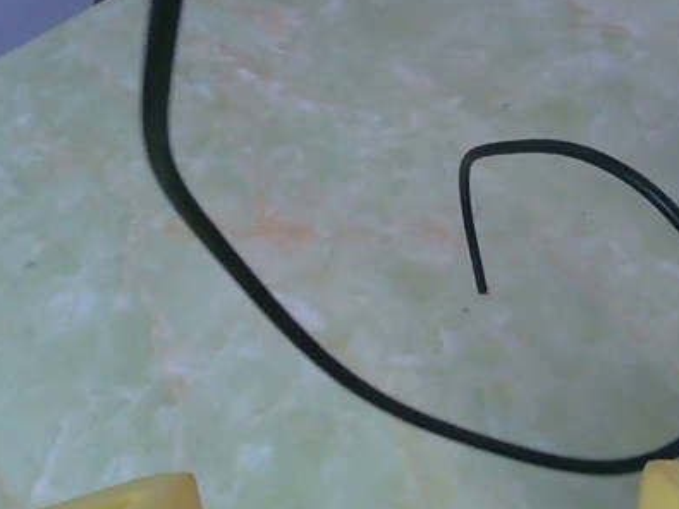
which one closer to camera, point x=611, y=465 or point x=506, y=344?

Point x=611, y=465 is closer to the camera.

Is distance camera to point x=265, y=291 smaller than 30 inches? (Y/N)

Y

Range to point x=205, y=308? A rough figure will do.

Somewhere near 12 inches.

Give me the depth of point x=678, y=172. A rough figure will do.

The camera is 11 inches from point x=678, y=172.

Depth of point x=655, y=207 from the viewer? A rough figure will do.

10 inches or so.

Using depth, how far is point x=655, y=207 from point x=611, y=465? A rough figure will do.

roughly 4 inches

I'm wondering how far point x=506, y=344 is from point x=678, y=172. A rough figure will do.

approx 4 inches

